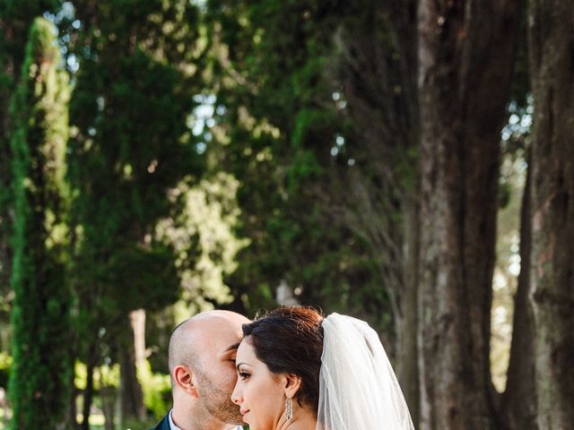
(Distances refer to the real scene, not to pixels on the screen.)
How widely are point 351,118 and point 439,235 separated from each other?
437 centimetres

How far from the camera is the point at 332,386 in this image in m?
3.09

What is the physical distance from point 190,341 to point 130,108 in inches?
560

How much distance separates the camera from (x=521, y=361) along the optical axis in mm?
9477

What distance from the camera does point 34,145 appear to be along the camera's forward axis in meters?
14.2

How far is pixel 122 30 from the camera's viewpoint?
17.6 metres

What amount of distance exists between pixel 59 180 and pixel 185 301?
443cm

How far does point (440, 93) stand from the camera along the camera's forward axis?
9516 mm

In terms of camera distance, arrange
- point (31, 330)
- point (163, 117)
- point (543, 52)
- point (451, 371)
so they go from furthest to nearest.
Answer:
point (163, 117) → point (31, 330) → point (451, 371) → point (543, 52)

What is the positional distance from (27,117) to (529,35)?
9112mm

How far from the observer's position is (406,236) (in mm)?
11539

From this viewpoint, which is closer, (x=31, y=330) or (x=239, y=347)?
(x=239, y=347)

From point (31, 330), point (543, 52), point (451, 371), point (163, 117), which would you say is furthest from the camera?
point (163, 117)

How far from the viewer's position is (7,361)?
20.7 m

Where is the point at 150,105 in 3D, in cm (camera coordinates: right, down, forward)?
(-248, -199, 1716)

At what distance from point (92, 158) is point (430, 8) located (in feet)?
27.8

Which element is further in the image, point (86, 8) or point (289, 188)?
point (86, 8)

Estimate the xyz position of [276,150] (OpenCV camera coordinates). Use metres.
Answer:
(-0.16, -1.03, 15.08)

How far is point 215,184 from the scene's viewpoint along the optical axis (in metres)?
20.0

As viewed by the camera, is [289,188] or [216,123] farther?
[216,123]

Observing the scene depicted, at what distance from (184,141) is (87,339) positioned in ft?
13.5

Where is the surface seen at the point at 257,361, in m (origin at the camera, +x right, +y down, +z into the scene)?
(-0.09, 0.47, 3.06)

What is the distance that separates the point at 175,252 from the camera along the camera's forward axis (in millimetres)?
17125
